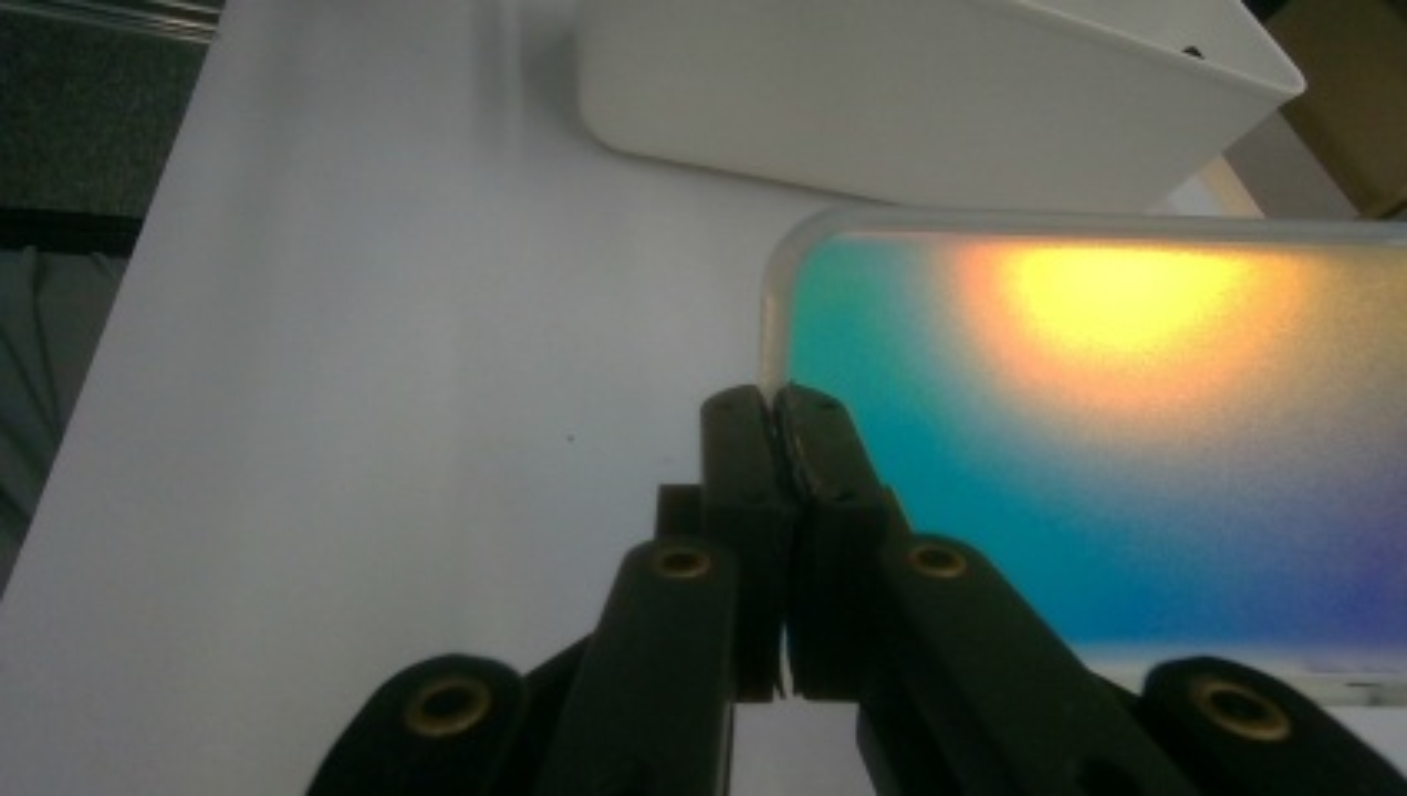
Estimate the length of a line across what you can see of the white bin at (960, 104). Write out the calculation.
Real size ~ 25.9 cm
Edge pixels: (582, 106), (1272, 106)
Apparent size = 1272 - 582 = 690 px
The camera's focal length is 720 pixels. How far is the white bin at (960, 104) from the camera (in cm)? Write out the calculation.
Distance from the camera = focal length * real size / apparent size = 720 * 25.9 / 690 = 27.0 cm
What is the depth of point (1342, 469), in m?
0.096
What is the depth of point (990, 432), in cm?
10.0
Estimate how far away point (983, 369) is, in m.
0.098
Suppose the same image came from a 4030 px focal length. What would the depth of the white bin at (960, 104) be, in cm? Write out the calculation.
Distance from the camera = focal length * real size / apparent size = 4030 * 25.9 / 690 = 151.3 cm
